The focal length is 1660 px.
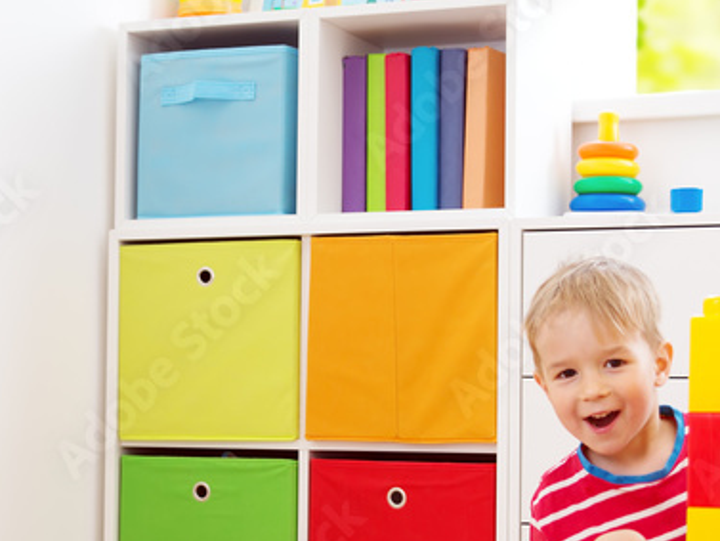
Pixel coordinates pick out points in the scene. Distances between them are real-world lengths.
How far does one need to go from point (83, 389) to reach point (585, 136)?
990mm

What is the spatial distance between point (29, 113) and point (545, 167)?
0.85m

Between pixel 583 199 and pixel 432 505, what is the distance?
21.3 inches

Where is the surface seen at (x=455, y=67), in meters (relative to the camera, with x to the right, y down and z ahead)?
(0.15, -0.33, 2.70)

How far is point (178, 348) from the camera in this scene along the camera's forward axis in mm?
2723

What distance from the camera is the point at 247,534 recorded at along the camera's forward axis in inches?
104

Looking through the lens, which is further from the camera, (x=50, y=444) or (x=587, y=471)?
(x=50, y=444)

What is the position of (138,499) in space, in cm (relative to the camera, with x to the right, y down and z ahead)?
(-37, 38, 272)

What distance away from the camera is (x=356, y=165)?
274cm

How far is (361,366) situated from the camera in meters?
2.61

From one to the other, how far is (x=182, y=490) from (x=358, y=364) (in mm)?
363

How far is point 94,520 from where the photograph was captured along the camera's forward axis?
275 cm

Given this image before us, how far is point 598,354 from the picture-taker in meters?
1.75

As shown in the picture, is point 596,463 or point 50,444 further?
point 50,444

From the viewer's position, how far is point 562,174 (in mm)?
2884

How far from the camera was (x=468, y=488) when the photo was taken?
2526 millimetres

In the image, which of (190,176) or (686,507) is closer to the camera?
(686,507)

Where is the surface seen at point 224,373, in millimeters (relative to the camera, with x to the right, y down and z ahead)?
(-220, 168, 2694)

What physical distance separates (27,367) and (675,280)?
1.01m

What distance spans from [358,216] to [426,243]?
0.13 metres

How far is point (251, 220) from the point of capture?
2.71m
